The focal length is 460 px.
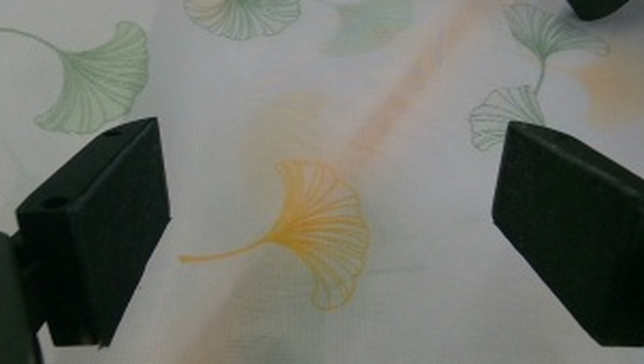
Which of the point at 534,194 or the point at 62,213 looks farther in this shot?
the point at 534,194

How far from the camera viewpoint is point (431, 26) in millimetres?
215

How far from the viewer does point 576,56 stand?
21.2 centimetres

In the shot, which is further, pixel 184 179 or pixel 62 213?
pixel 184 179

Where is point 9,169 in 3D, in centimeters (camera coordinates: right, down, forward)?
(-11.5, -0.5, 16.4)

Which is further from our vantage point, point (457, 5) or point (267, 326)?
point (457, 5)

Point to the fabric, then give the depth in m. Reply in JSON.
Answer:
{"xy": [318, 224], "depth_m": 0.165}

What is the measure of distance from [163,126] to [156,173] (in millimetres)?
92

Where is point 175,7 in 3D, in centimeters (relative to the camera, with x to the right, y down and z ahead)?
(-7.2, -8.6, 22.0)

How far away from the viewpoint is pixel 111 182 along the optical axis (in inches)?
3.16

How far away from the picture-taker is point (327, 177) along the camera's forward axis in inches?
6.85

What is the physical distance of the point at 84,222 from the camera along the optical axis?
0.071 meters

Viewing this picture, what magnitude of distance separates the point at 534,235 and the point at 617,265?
20 mm

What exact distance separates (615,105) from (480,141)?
0.213 ft

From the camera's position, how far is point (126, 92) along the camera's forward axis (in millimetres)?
186

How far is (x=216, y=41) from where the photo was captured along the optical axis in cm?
20.5

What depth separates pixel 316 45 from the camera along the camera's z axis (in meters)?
0.207

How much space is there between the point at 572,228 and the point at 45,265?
9.0 cm
